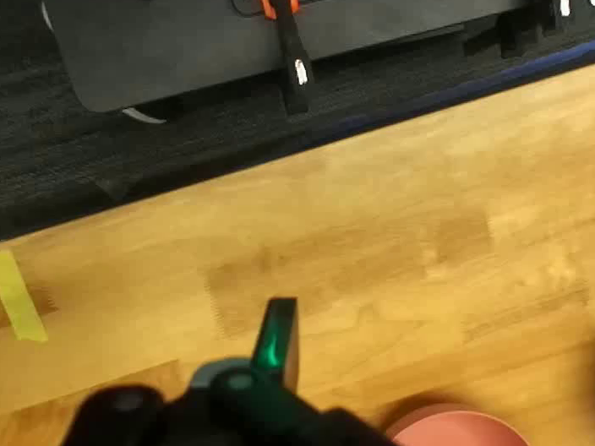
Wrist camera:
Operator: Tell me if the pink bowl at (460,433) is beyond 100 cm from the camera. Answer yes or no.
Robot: No
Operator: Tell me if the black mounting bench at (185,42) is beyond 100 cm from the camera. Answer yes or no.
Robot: No
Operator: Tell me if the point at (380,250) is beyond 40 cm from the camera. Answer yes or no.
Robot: Yes
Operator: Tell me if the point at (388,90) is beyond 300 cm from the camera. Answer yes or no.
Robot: No
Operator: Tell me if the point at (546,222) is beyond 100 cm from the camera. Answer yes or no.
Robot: No
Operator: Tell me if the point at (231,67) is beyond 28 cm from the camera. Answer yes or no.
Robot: Yes
